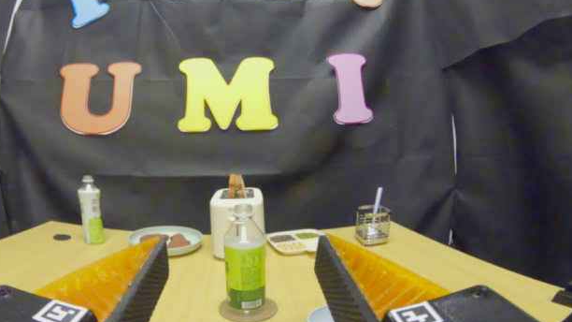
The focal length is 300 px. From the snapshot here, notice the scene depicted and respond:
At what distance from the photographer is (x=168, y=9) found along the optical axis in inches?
34.85

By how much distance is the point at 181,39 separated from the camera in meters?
0.906

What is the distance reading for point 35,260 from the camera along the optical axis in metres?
0.459

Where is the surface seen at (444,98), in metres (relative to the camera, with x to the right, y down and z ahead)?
(0.653, -0.262, 1.078)

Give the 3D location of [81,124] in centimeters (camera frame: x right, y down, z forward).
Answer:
(-66.7, -11.6, 82.0)

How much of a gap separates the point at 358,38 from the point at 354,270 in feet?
3.605

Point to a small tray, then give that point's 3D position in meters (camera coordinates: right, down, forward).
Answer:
[294, 241], at (0.027, 0.234, 0.744)

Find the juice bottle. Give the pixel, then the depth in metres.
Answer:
(245, 266), 0.401 metres

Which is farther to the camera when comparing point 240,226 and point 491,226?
point 491,226

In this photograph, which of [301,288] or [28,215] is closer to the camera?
[301,288]

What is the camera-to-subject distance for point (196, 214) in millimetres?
915

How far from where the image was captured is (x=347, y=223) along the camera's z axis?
1.024 meters

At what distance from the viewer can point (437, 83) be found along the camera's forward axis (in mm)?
1079

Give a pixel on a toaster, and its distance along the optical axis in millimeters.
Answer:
(221, 219), 649 millimeters

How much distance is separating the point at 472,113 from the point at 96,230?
1311 mm

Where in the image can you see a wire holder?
(372, 225)

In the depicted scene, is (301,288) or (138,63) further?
(138,63)

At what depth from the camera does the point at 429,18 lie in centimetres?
107.2

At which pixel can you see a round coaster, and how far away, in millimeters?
[248,311], 408 millimeters

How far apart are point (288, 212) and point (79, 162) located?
713 millimetres

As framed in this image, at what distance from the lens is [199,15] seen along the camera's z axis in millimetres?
909

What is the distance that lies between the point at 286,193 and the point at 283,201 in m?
0.033
